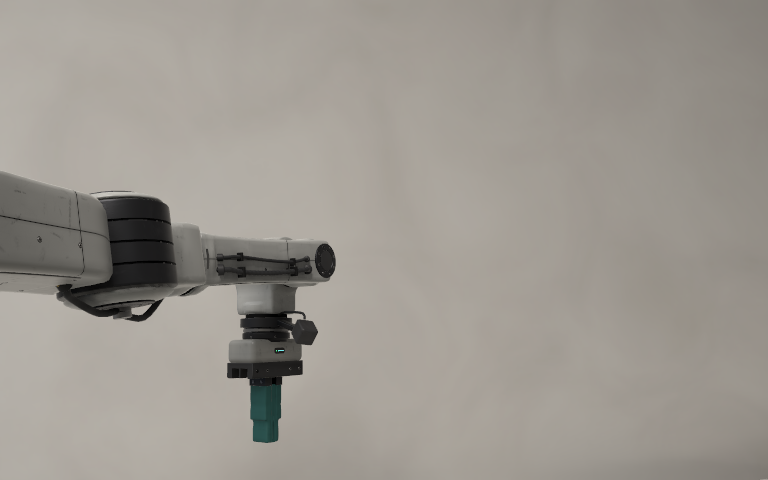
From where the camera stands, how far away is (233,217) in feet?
4.720

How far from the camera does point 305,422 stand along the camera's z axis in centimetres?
142.0

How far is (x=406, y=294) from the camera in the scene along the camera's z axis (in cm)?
149.1

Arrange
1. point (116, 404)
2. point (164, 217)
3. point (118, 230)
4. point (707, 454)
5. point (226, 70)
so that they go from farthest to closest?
1. point (707, 454)
2. point (226, 70)
3. point (116, 404)
4. point (164, 217)
5. point (118, 230)

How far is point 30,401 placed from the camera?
1.325m

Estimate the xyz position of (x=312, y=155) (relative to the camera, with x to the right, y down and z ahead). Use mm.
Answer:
(-161, -190, 1486)

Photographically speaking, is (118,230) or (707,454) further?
(707,454)

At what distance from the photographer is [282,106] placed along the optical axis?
1485 millimetres

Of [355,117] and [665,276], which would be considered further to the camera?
[665,276]

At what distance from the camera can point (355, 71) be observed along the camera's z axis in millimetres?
1526

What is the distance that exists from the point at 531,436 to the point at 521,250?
0.427 metres

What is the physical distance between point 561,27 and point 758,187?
654 millimetres

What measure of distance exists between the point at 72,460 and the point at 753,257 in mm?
1646

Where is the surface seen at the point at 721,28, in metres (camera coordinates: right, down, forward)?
(0.881, -0.552, 1.722)

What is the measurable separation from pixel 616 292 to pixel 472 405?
0.447 metres

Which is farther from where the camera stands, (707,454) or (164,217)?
(707,454)

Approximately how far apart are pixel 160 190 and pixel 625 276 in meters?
1.097

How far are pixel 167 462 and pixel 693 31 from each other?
5.362ft

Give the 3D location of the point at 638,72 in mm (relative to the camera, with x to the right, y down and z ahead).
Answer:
(642, -422, 1662)

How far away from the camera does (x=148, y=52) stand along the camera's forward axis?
56.82 inches

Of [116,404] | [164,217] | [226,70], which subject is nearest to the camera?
[164,217]

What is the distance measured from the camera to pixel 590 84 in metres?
1.634

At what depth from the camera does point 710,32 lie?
5.623 feet
